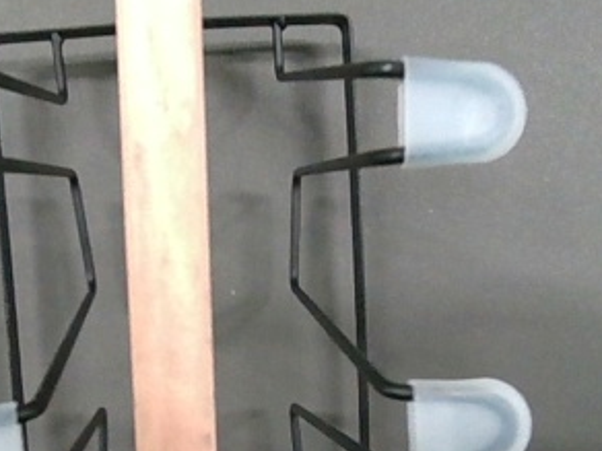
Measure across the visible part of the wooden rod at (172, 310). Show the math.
Actual span ≈ 1.3 cm
Edges: (130, 312), (210, 309)
Span in pixels = √((210 - 130)² + (312 - 309)²) = 80 px
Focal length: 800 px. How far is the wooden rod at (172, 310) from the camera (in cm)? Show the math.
Distance from the camera = focal length × actual span / span in pixels = 800 × 1.3 / 80 = 13.0 cm
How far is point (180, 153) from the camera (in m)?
0.12
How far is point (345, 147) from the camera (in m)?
0.32
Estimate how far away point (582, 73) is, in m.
0.32
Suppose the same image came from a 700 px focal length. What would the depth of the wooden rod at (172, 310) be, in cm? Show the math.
Distance from the camera = focal length × actual span / span in pixels = 700 × 1.3 / 80 = 11.4 cm
